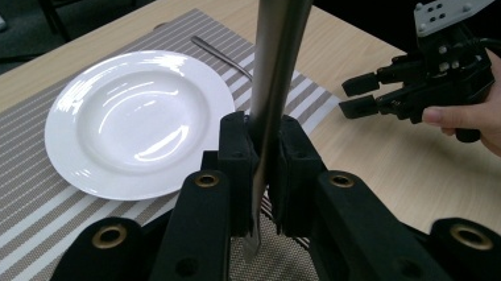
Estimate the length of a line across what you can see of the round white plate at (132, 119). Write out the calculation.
True size ~ 20.6 cm
Edge pixels: (79, 188), (191, 58)
Apparent size = sqrt((191 - 79)**2 + (188 - 58)**2) = 172 px
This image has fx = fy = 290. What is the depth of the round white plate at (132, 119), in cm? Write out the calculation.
Depth = focal length * true size / apparent size = 290 * 20.6 / 172 = 34.7 cm
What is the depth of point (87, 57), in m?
0.426
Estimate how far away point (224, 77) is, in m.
0.418
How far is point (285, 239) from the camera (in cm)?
29.1
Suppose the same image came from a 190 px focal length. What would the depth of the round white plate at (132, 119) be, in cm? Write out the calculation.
Depth = focal length * true size / apparent size = 190 * 20.6 / 172 = 22.8 cm
